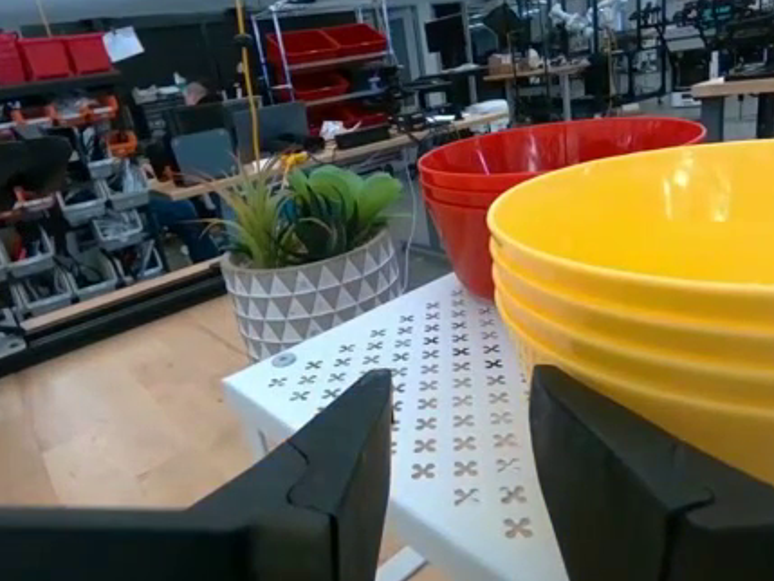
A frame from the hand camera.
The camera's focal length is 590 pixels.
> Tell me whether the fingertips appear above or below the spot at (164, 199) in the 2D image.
below
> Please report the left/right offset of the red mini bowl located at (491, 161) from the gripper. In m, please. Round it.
right: 0.04m
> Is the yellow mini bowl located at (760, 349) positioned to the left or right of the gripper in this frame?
right
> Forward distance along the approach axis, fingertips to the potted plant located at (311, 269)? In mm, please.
274mm
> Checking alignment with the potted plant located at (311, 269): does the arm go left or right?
left
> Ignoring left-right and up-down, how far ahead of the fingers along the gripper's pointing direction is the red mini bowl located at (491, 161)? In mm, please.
200mm
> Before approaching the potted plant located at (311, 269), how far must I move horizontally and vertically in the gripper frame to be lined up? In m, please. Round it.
left: 0.07m and down: 0.07m
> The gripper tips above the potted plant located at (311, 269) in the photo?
no
